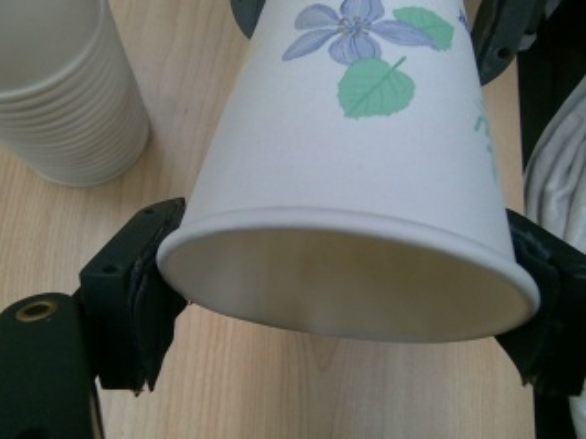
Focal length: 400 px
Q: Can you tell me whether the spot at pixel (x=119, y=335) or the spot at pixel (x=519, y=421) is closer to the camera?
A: The spot at pixel (x=119, y=335).
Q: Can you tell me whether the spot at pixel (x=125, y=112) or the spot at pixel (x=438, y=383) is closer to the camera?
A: The spot at pixel (x=125, y=112).
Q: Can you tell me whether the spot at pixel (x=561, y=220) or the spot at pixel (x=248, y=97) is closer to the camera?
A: The spot at pixel (x=248, y=97).
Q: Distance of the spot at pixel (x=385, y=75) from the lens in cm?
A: 6.6 cm.
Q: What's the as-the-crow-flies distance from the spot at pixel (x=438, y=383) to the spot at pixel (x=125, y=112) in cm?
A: 22.0 cm.
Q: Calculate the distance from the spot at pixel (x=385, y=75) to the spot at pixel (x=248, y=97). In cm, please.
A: 2.4 cm.
